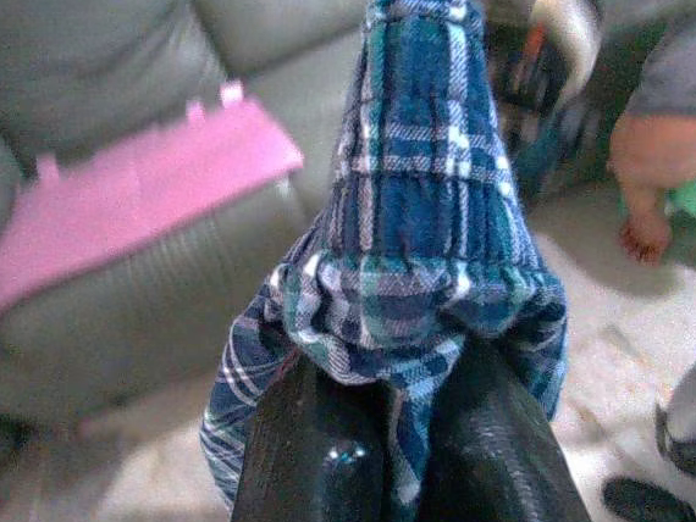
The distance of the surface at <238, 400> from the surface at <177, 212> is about 77.2 centimeters.
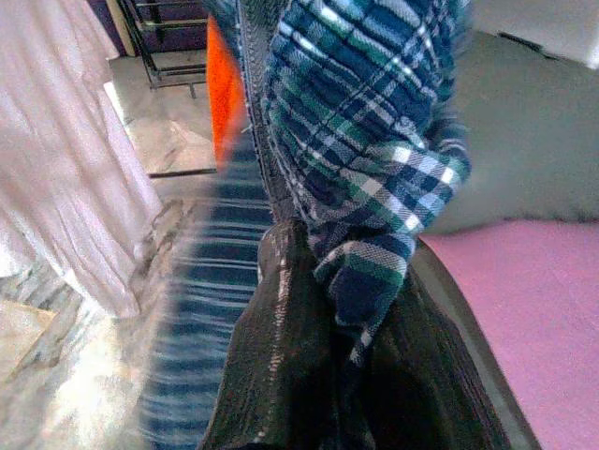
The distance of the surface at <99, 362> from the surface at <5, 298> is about 35.7 centimeters.
